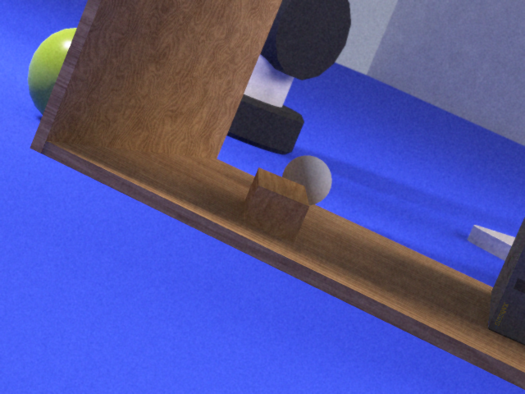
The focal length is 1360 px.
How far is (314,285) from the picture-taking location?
60.9cm

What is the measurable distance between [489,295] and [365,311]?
0.596 feet

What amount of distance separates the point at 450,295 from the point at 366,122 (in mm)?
1475

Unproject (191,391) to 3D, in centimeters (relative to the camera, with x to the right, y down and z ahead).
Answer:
(-2.0, 5.4, 38.0)

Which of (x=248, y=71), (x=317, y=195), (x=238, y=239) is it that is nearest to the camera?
(x=238, y=239)

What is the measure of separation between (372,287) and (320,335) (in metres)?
0.114

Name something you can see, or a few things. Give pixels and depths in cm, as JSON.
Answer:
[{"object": "ball", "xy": [310, 176], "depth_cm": 79.2}]

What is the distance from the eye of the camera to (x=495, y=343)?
0.617 metres

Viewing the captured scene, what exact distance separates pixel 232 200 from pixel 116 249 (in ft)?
0.658

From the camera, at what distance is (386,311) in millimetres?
598

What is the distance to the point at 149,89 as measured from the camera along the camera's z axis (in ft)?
2.411

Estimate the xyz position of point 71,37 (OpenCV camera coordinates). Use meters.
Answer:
(-0.105, -0.088, 0.748)

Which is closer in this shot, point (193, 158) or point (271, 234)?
point (271, 234)

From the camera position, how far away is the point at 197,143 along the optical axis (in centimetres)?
82.4

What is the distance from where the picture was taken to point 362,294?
602mm

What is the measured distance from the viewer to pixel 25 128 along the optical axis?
0.713 meters

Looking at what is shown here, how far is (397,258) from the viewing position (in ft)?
2.474

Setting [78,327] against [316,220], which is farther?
[316,220]
